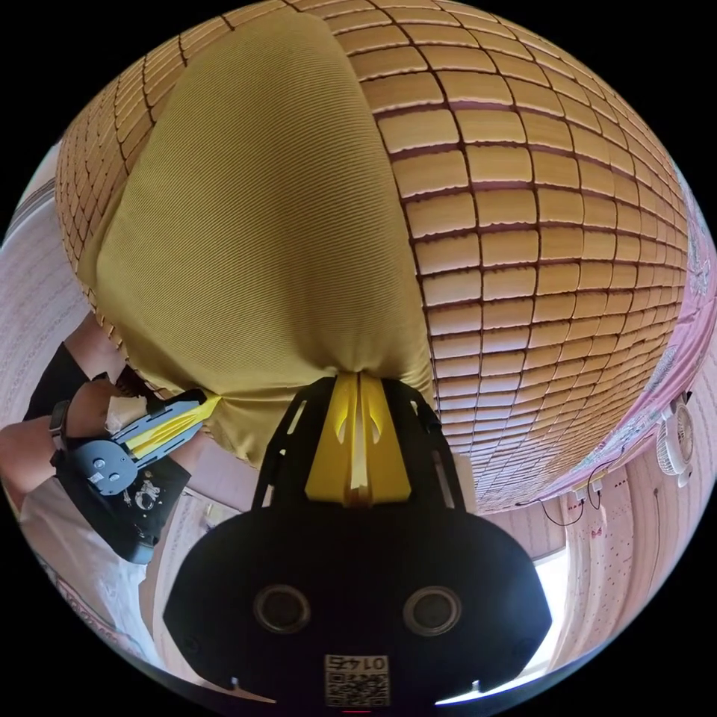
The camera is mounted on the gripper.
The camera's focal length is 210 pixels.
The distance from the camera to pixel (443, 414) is 24.3 centimetres.
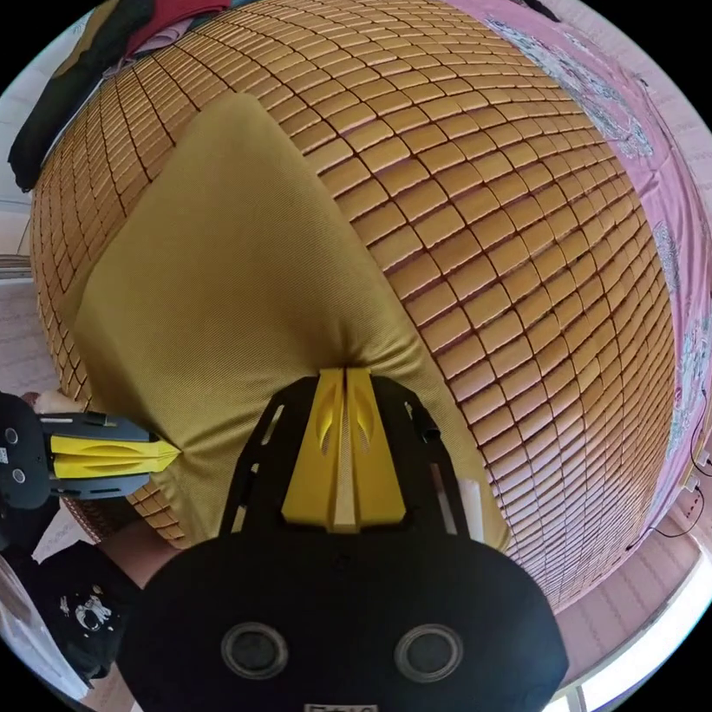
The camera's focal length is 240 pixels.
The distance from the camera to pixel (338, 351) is 18.3 centimetres.
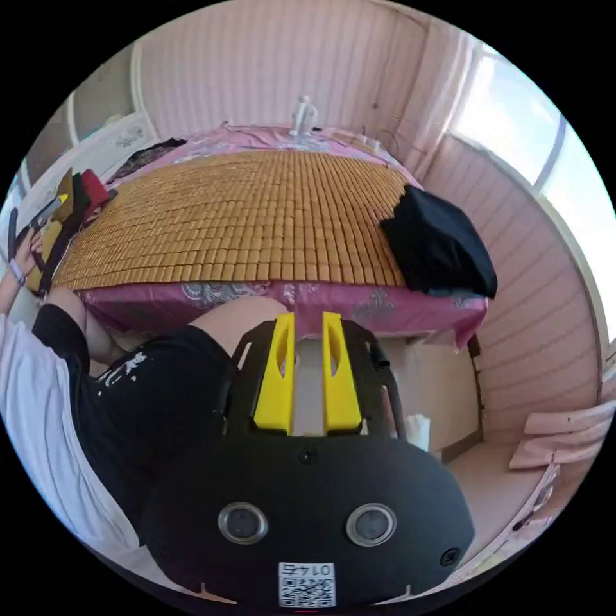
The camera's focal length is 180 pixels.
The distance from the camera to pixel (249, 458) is 4.2 centimetres.
